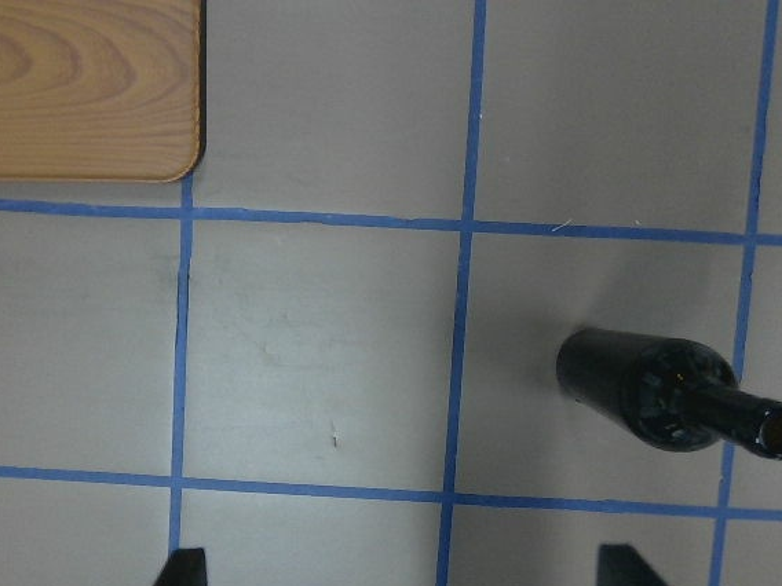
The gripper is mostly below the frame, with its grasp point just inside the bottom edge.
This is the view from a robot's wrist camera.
Quick check: fingertips to the wine bottle, along the approach axis, how far? Answer in m. Roughly is fine. Number only.
Answer:
0.22
How far do I need to slide sideways to line up with the wine bottle? Answer in m. Roughly is fine. Number only. Positive means left.
Answer:
-0.18
